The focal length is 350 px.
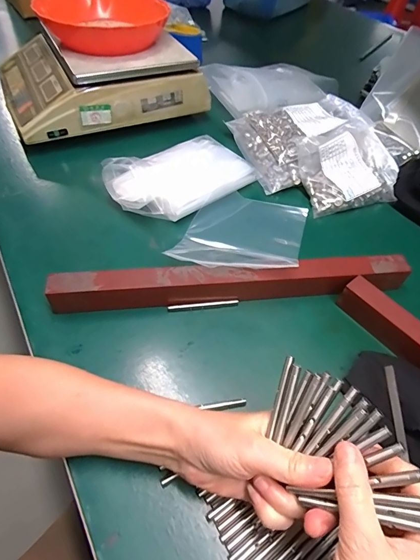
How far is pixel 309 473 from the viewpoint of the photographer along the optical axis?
21.9 cm

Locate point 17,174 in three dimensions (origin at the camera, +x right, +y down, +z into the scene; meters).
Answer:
(-0.291, -0.160, 0.524)

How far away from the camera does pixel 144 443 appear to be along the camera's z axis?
0.860 ft

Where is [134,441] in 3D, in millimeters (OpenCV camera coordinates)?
(-55, 119, 264)

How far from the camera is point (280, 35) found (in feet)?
3.692

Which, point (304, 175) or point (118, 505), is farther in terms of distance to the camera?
point (304, 175)

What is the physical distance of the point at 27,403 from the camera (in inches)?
10.69

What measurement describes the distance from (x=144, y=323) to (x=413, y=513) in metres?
0.272

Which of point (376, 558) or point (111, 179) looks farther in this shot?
point (111, 179)

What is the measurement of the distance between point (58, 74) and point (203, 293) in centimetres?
45.1

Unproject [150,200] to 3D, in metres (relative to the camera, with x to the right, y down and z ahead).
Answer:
(-0.077, -0.104, 0.450)

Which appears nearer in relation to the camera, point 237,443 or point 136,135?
point 237,443

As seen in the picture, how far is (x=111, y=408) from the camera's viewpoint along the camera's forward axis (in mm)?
272

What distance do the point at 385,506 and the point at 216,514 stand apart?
0.129m

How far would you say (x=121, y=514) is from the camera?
0.275m

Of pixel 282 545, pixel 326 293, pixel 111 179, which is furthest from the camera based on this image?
pixel 111 179

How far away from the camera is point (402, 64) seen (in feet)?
1.816

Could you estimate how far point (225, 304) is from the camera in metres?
0.393

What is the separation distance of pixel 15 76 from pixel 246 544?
757 millimetres

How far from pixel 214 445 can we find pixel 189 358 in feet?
0.407

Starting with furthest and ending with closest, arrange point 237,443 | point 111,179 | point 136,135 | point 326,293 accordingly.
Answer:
point 136,135
point 111,179
point 326,293
point 237,443

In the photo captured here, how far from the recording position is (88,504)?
27.9cm

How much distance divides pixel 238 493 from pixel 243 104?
656 mm
